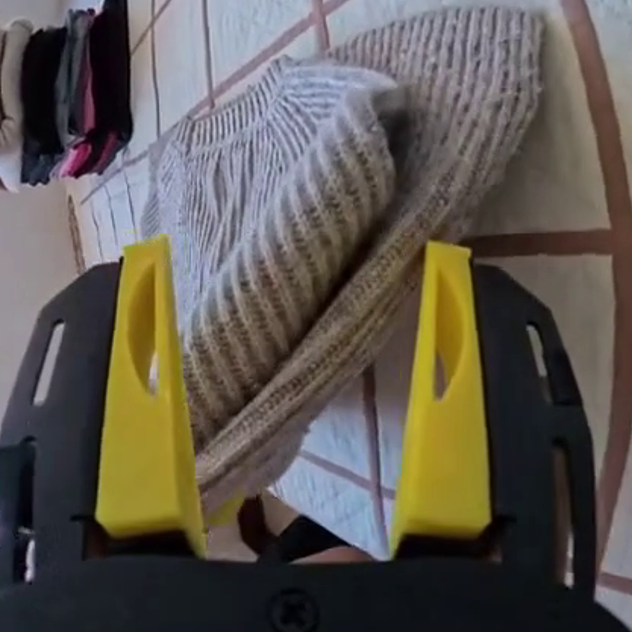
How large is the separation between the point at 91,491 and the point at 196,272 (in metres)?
0.35

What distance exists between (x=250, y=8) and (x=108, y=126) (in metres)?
0.41

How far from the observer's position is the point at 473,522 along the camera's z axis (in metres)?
0.06

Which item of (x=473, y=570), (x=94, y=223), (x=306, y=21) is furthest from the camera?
(x=94, y=223)

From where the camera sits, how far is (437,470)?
0.224 feet

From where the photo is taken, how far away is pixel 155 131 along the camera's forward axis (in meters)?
0.54

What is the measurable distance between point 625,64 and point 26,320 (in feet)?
5.34

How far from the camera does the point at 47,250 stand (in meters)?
1.29

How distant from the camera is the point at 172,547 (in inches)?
2.43

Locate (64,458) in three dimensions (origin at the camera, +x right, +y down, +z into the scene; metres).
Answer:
(-0.045, 0.026, 0.066)

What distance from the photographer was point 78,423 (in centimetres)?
7.0

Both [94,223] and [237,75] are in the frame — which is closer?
[237,75]

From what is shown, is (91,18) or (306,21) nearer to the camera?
(306,21)

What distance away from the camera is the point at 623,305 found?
15.7cm

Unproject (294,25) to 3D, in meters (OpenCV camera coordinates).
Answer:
(-0.015, -0.221, 0.279)

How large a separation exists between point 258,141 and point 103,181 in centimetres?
68.1

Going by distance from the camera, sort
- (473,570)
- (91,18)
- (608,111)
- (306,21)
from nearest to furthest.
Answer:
1. (473,570)
2. (608,111)
3. (306,21)
4. (91,18)

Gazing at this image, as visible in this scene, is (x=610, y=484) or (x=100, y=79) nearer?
(x=610, y=484)

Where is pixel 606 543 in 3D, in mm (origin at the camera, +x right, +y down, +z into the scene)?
(151, 119, 174)

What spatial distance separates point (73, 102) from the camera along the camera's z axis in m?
0.58

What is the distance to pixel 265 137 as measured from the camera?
0.973 ft

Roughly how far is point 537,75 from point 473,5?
0.200 feet

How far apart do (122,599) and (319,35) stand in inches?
12.68
